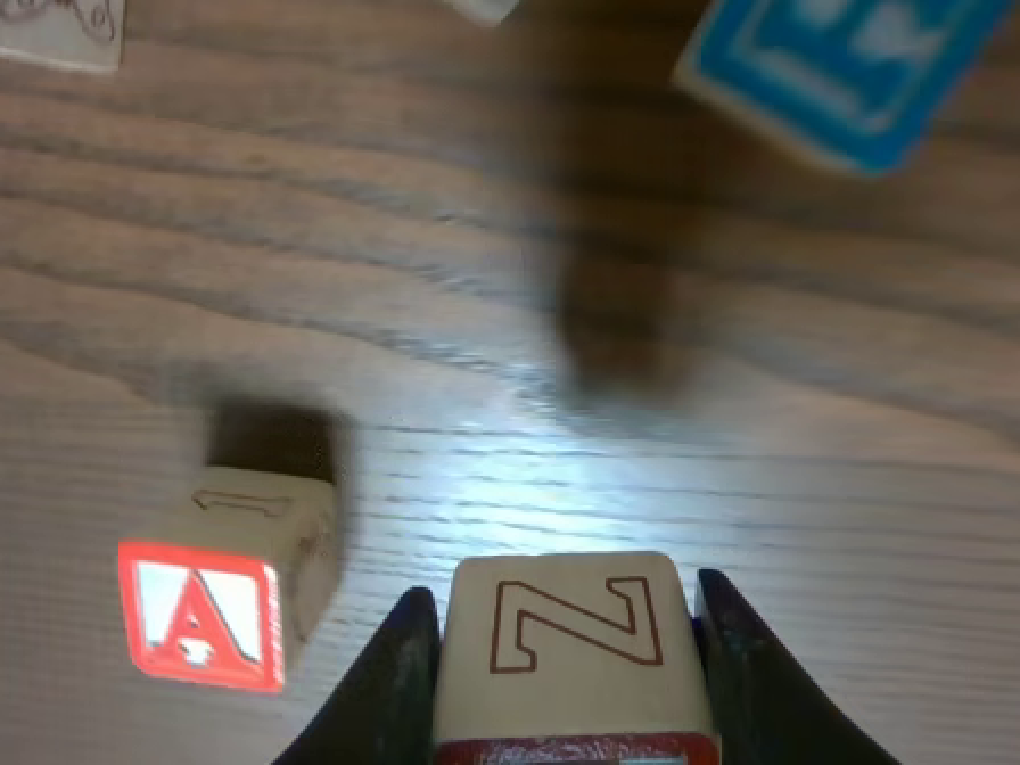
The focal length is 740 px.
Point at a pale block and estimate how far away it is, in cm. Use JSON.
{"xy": [228, 574], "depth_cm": 12.9}
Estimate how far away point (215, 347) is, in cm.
14.8
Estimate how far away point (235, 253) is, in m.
0.141
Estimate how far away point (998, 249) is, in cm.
12.7
